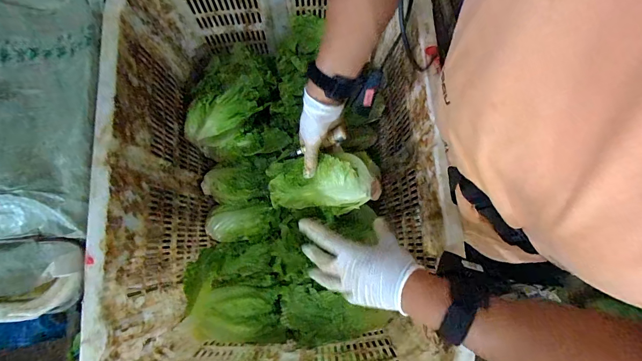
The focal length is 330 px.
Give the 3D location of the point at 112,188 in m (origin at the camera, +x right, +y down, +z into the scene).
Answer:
(-0.275, 0.010, 0.432)

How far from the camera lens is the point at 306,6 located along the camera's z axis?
0.63m

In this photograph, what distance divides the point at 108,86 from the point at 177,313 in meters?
0.39

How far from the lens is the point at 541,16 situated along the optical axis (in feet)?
0.56

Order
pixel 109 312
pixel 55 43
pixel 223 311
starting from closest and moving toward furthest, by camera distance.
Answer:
pixel 109 312 < pixel 55 43 < pixel 223 311

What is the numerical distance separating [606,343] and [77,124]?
61.6 centimetres

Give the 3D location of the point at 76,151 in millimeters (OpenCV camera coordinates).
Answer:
(-316, -38, 424)

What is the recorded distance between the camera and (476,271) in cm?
36.0

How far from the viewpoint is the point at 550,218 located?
0.23 meters

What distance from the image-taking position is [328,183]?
1.651 ft

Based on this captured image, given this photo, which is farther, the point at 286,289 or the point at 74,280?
the point at 286,289

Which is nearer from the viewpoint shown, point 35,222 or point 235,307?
point 35,222

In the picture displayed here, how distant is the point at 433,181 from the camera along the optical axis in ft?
1.47

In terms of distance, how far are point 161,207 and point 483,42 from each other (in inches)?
20.98

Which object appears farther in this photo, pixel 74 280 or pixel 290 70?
pixel 290 70

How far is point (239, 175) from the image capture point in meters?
0.69

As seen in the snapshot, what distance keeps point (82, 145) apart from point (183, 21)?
0.32m

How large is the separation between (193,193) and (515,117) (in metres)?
0.61

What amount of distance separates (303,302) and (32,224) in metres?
0.41

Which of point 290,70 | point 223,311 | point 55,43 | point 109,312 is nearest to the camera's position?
point 109,312

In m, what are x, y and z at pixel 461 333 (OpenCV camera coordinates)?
(0.135, 0.146, 0.315)

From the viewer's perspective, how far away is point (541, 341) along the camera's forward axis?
28.7 centimetres

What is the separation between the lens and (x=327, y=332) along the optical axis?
1.833 feet
